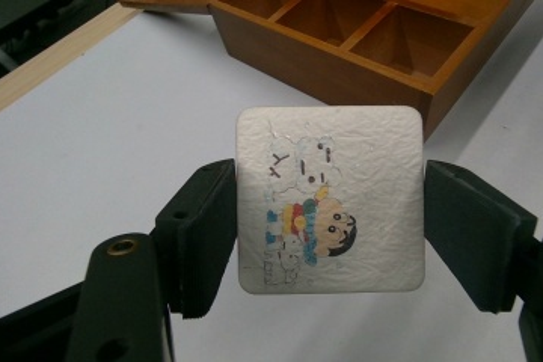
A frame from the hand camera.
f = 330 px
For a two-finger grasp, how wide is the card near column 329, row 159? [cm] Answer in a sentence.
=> The card near column 329, row 159 measures 5.1 cm across.
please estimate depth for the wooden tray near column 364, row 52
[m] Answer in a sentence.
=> The camera is separated from the wooden tray near column 364, row 52 by 0.218 m.
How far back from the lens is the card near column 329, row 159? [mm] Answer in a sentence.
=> In this image, the depth of the card near column 329, row 159 is roughly 91 mm.
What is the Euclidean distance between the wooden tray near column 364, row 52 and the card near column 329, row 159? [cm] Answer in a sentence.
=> distance from the wooden tray near column 364, row 52 to the card near column 329, row 159 is roughly 15.4 cm
